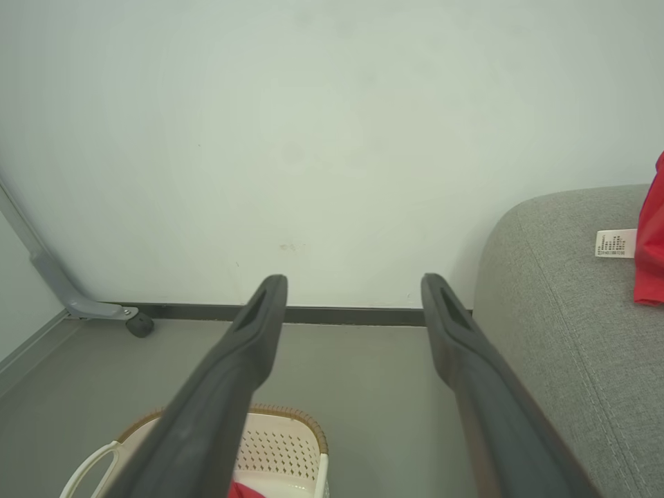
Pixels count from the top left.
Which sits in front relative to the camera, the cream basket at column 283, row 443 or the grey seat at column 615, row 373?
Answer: The grey seat is closest.
